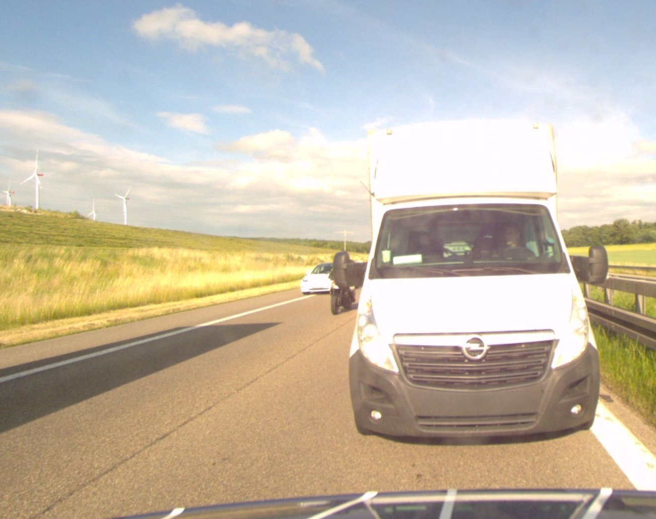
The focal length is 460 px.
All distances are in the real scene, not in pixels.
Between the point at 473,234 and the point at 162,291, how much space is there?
65.6 ft

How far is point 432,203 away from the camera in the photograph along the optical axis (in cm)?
429

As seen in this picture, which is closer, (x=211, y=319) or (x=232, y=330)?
(x=232, y=330)

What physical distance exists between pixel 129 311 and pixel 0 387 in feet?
37.2

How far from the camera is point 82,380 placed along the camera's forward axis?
807 cm

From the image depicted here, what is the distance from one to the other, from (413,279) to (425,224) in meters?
0.77

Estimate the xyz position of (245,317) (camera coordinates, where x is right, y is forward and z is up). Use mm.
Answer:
(-2204, 14932, -1737)

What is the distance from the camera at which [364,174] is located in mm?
5576

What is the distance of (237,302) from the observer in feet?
68.4

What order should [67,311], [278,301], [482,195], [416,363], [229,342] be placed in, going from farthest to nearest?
[278,301]
[67,311]
[229,342]
[482,195]
[416,363]

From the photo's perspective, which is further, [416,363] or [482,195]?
[482,195]

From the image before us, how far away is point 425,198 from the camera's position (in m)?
4.32

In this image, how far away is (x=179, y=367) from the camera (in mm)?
8322

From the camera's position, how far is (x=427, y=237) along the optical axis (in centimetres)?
532

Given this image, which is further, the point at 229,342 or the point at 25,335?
the point at 25,335

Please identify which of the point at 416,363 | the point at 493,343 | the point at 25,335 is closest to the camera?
the point at 493,343

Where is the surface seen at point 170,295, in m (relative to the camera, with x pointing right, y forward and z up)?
(-6.42, 22.76, -1.57)

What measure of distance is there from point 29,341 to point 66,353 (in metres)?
2.36

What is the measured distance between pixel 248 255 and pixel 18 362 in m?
61.0

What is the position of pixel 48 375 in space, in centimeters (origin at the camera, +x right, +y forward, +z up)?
(-417, 874, -183)

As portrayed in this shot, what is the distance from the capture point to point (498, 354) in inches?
120

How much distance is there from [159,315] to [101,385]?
9.74 metres

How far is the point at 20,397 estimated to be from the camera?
7.31m
